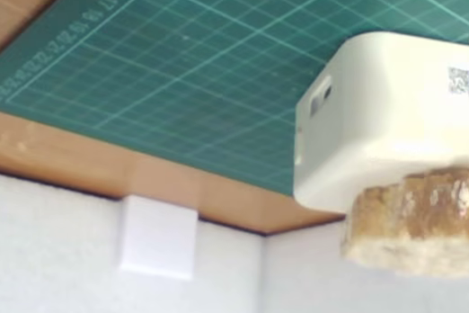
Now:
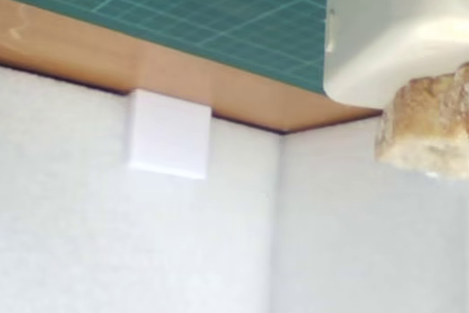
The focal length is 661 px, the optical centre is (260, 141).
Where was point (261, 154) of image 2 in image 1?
[244, 254]
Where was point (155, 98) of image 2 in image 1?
[147, 203]
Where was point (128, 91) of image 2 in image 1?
[121, 197]
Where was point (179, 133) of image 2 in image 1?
[168, 235]
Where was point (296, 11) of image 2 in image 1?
[272, 127]
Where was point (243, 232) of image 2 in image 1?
out of view
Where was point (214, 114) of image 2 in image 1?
[200, 217]
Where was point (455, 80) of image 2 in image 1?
[399, 190]
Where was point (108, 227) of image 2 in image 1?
out of view
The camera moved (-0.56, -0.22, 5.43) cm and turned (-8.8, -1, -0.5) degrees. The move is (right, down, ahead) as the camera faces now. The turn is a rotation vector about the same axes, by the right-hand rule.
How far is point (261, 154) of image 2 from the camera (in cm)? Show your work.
Same point in image 1: (244, 254)
Lens distortion: small
With the camera's turn undone = (244, 254) rotated by (8.8, 1, 0.5) degrees = (255, 151)
Shift in x = 255 − 261 = -6 px, too small to triangulate
Estimated depth ≈ 68.2 cm
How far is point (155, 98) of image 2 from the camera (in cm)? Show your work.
Same point in image 1: (147, 203)
Lens distortion: small
With the camera's turn undone = (147, 203) rotated by (8.8, 1, 0.5) degrees = (159, 100)
Shift in x = 159 − 155 = 4 px, too small to triangulate
Estimated depth ≈ 59.9 cm
